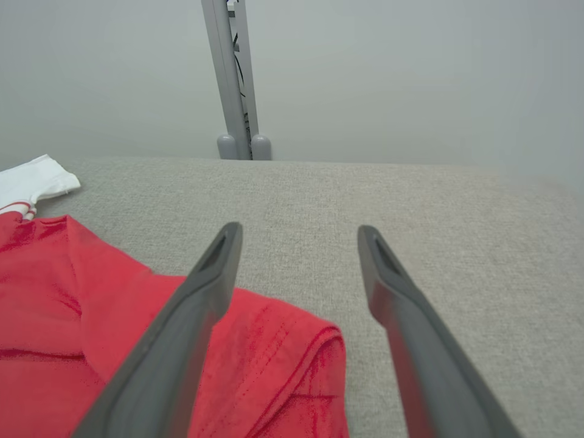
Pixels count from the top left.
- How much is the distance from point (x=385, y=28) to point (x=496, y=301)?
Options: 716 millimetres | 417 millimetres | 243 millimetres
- 417 millimetres
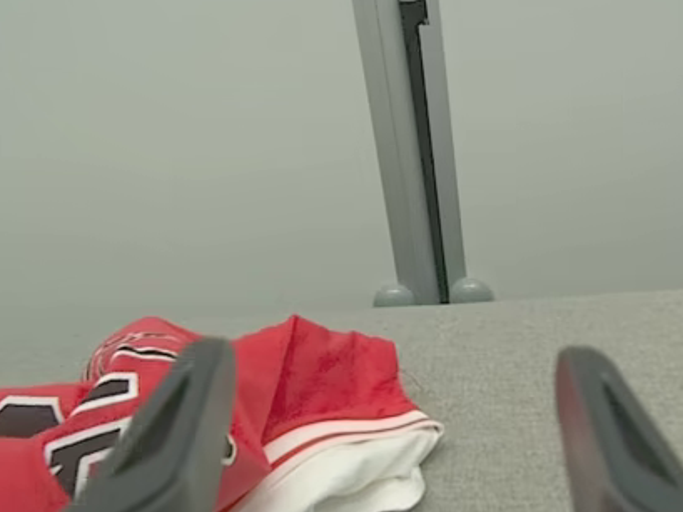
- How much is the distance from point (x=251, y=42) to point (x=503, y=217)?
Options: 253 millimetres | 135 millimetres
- 253 millimetres
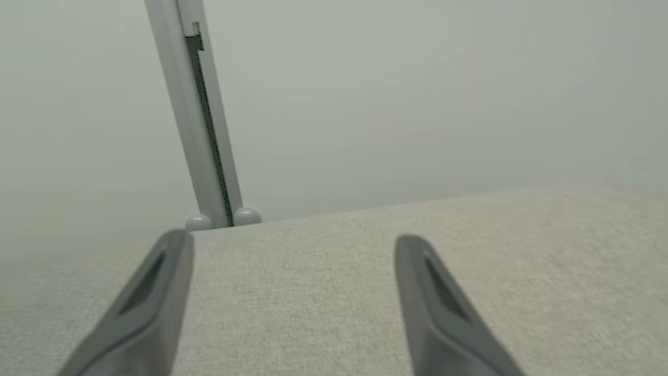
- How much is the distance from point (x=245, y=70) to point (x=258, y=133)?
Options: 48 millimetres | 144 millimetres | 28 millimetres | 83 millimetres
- 83 millimetres
